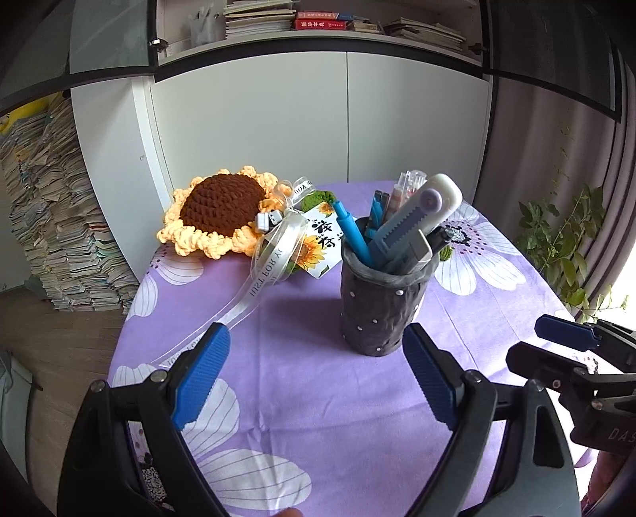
- From where this photo was taken, how far away is the point at (415, 251)?
- approximately 0.136m
- Tell me the distance from the viewpoint to the sunflower at (218, 207).
- approximately 0.297m
- Say how far the sunflower at (218, 207) is from the point at (415, 251).
- approximately 0.257m
- From this vantage point, how far off is the point at (463, 186)?
- approximately 0.782m
- How far off is the point at (412, 126) from whoever took this picture?
- approximately 0.616m
